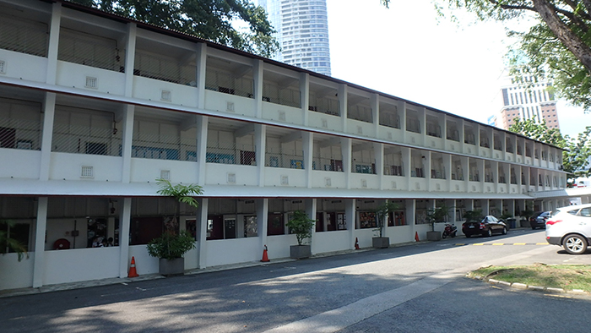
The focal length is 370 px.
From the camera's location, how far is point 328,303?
7578 millimetres

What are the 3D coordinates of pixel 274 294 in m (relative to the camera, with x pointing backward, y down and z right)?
(-8.79, 3.06, -0.50)

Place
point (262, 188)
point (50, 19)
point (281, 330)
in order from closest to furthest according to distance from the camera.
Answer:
point (281, 330) → point (50, 19) → point (262, 188)

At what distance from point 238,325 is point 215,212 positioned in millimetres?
12470

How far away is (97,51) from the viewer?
15023 millimetres

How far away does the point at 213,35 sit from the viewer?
25.7 metres

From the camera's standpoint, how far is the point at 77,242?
47.5 ft

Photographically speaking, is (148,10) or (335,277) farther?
(148,10)

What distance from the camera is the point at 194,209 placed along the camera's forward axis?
17.4 m

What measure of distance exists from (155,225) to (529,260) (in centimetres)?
1476

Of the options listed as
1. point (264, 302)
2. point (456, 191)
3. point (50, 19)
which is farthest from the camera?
point (456, 191)

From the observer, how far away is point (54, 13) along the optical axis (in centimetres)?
1242

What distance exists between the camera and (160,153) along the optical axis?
16.3m

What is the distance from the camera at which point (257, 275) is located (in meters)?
12.3

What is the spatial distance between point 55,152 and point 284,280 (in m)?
8.74

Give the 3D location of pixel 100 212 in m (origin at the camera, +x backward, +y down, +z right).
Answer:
(-15.15, 1.90, -8.03)

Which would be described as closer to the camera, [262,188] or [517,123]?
[262,188]

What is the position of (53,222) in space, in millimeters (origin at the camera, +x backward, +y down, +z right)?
(-14047, 2149, -9256)

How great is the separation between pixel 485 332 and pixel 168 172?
12318 millimetres

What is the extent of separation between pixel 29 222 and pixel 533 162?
147ft

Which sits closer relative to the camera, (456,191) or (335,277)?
(335,277)

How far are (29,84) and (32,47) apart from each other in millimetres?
3163

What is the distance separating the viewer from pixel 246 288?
9766 mm
